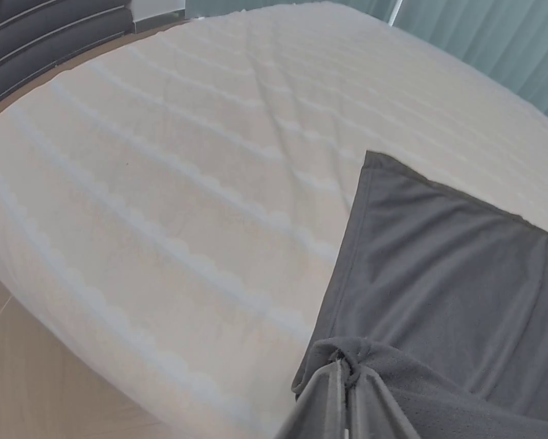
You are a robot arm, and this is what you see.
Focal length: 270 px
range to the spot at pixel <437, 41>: 1123 mm
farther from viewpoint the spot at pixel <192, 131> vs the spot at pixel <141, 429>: The spot at pixel <141, 429>
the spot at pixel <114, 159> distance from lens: 294 mm
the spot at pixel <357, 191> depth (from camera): 291 mm
